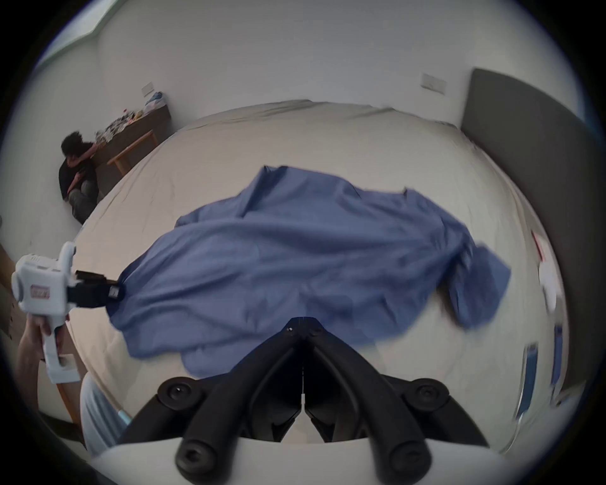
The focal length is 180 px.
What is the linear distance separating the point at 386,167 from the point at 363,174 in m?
0.085

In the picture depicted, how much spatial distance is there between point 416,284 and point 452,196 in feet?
1.012

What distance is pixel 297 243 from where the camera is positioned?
9.93 inches

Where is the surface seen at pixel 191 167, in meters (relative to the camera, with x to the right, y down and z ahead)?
(-0.338, -0.228, 0.447)

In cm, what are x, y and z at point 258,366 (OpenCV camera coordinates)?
(-1.8, 5.1, 6.2)

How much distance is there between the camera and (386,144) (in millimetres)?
492

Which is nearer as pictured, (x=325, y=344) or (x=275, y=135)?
(x=325, y=344)

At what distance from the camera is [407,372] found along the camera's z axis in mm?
150

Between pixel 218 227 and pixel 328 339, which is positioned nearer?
pixel 328 339

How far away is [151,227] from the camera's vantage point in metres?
0.307

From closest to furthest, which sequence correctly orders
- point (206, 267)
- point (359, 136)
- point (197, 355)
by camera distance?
1. point (197, 355)
2. point (206, 267)
3. point (359, 136)

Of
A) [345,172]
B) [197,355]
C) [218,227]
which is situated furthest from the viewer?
[345,172]

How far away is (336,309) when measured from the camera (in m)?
0.198

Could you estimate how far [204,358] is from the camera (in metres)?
0.167

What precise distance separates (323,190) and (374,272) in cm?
18.2

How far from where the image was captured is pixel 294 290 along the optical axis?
0.715ft

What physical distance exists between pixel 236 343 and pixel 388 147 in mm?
620

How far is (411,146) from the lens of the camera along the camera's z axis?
19.82 inches

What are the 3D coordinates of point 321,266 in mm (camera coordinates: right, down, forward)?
(23, 30, 232)

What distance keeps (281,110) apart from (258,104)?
388 millimetres

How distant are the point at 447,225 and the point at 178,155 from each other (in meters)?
0.863

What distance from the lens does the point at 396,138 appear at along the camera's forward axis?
54.0 centimetres

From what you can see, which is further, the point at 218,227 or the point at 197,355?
the point at 218,227
